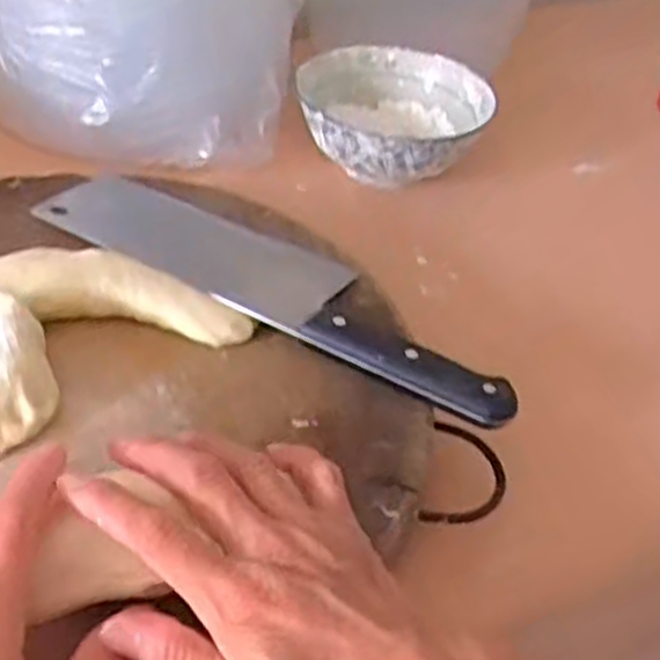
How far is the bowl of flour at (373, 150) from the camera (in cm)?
67.5
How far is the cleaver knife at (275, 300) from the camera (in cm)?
49.3
